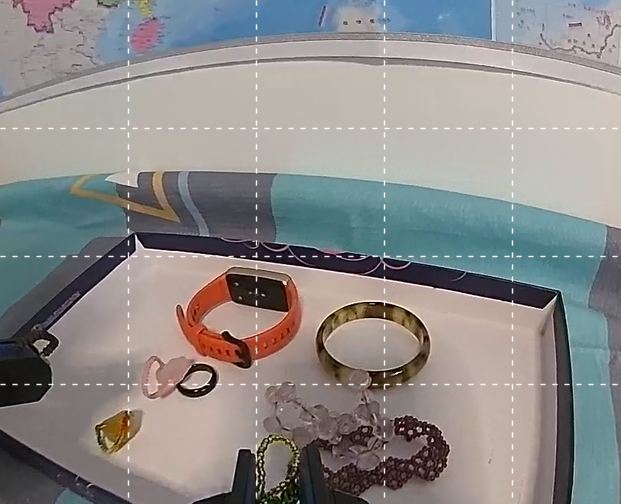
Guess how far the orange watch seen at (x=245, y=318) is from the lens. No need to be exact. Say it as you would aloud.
twenty-seven centimetres
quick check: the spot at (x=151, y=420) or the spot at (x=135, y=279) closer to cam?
the spot at (x=151, y=420)
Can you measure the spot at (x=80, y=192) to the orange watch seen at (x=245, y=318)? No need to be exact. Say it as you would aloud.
twenty-nine centimetres
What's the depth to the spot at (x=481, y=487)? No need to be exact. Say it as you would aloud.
seventeen centimetres
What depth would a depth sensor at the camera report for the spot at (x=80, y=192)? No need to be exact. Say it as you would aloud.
forty-four centimetres
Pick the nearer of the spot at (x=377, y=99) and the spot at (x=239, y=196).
the spot at (x=377, y=99)
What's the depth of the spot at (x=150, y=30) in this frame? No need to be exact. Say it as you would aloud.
thirty-five centimetres
